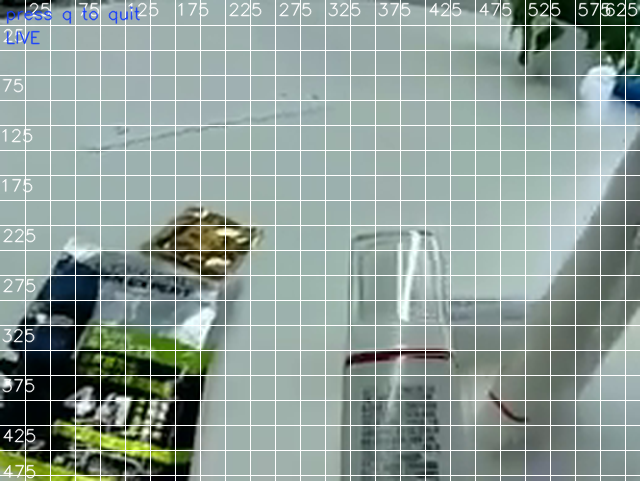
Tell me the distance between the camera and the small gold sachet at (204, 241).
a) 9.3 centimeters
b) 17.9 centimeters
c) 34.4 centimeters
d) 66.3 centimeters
c
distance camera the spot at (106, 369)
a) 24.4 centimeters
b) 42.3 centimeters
a
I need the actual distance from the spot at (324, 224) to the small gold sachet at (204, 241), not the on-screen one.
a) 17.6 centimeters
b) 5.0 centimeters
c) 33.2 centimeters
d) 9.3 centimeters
d
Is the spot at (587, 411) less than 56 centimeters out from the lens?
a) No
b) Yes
b
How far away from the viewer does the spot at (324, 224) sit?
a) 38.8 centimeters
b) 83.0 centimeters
a
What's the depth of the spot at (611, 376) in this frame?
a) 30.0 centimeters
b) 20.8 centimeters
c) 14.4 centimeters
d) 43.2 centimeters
a
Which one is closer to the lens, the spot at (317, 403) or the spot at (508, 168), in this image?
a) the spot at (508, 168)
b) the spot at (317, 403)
b
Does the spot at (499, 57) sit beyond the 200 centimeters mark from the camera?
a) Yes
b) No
b
